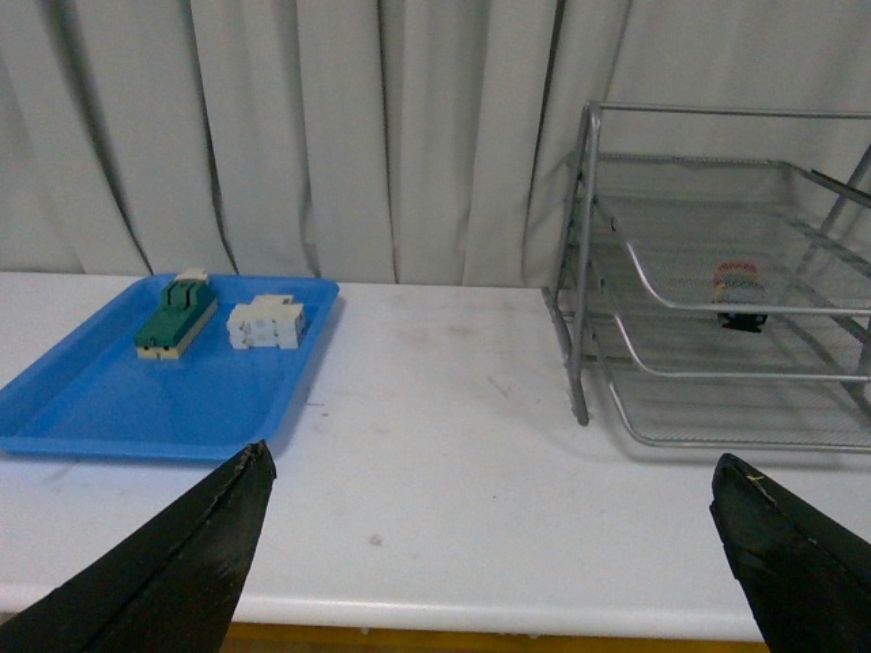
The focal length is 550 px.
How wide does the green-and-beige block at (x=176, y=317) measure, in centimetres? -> I'd estimate 5.9 centimetres.
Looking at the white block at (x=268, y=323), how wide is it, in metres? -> About 0.083 metres across.
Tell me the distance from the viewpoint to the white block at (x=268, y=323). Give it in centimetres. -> The white block at (x=268, y=323) sits about 59.7 centimetres away.
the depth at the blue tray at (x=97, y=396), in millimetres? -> 535 millimetres or so.
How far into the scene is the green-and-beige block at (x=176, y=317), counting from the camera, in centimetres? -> Somewhere near 61.3 centimetres.
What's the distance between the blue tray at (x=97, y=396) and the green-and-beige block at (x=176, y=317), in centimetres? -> 12.0 centimetres
